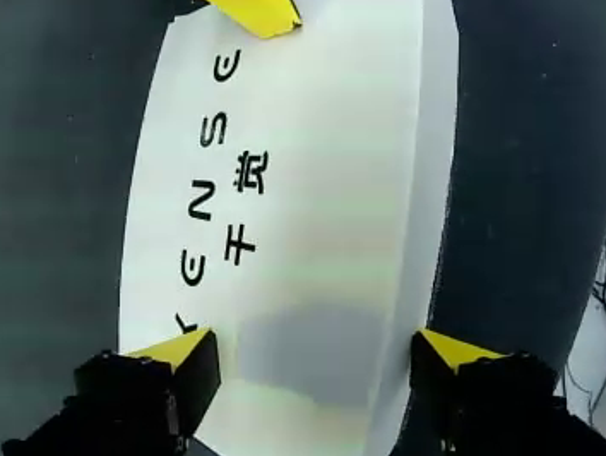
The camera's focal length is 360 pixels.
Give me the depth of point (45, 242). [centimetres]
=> 23 centimetres.
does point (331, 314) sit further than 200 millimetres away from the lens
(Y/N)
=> N.
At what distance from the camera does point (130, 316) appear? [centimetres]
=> 16 centimetres.
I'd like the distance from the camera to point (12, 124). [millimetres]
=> 248 millimetres.
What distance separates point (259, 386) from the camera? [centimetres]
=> 11 centimetres.
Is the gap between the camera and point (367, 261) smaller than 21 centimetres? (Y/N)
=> Y.
